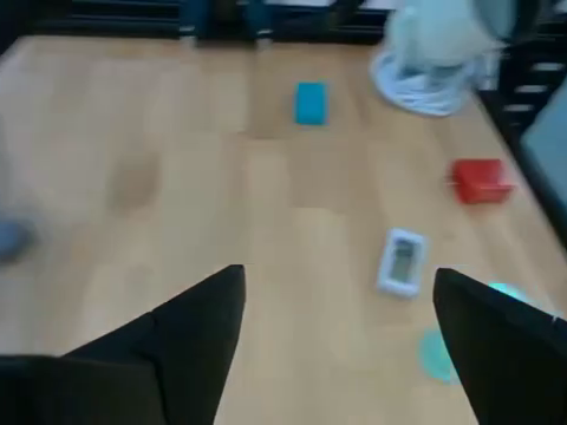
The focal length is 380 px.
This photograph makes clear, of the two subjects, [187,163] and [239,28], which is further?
[239,28]

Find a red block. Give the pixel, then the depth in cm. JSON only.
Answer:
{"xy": [480, 181], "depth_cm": 40.4}

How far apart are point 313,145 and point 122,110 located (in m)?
0.232

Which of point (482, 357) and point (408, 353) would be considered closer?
point (482, 357)

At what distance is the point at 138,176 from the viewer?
40.9 cm

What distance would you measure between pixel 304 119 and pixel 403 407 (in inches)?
12.84

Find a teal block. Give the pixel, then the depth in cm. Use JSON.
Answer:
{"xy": [311, 100], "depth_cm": 47.4}

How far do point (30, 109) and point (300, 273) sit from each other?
0.369m

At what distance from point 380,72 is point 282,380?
15.94 inches

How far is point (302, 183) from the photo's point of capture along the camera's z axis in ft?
1.371

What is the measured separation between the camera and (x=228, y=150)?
0.438 meters

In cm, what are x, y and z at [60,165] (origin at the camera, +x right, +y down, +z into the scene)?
(-23.3, -4.9, 41.1)

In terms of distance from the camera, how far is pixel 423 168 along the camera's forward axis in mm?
445

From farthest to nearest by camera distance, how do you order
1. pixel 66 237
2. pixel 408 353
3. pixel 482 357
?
pixel 66 237 > pixel 408 353 > pixel 482 357

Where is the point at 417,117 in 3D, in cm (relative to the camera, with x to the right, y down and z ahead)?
(17.8, -12.6, 49.8)

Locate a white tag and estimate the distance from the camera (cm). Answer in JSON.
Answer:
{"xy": [402, 260], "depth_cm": 35.6}

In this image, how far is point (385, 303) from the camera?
1.126 feet

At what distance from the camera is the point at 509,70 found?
0.632m

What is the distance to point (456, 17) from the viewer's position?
0.391m

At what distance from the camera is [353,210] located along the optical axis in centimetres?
40.2
